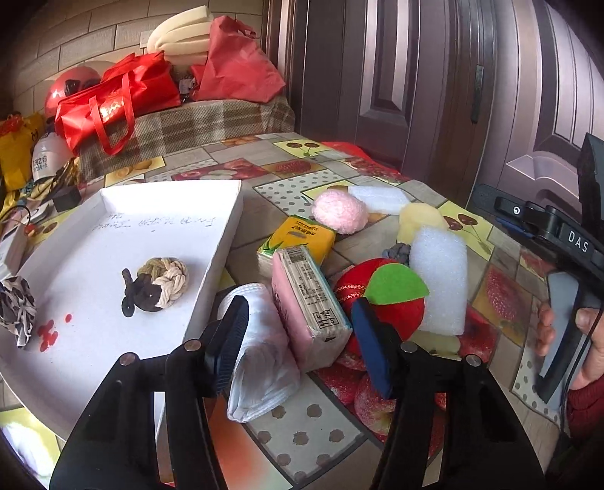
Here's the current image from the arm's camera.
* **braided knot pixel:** [159, 283]
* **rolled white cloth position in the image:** [264, 358]
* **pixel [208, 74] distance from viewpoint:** 20.4 in
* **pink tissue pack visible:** Y
